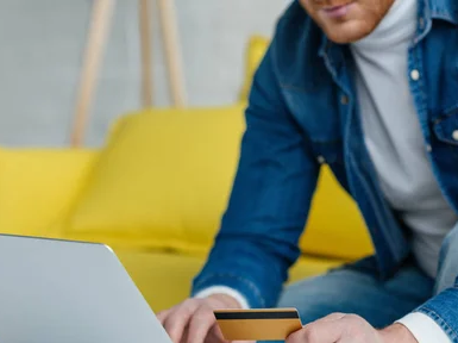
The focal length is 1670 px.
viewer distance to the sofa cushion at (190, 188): 3.28 metres
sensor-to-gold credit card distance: 1.69 metres
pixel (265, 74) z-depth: 2.39 metres
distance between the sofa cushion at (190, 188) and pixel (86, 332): 1.53 metres
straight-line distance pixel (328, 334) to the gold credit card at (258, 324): 0.08 metres
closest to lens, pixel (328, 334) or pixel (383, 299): Pixel (328, 334)
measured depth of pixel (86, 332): 1.76 metres
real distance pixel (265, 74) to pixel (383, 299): 0.37 metres
